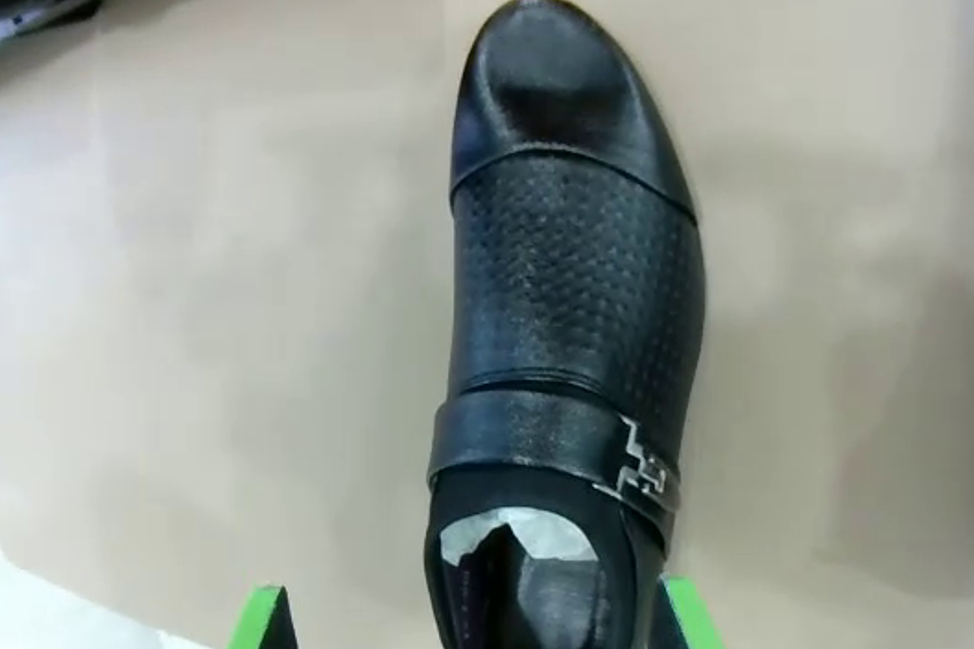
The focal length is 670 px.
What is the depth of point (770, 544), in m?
0.252
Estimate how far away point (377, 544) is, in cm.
32.6
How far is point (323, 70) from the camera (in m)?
0.269
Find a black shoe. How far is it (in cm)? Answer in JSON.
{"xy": [580, 271], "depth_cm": 19.7}
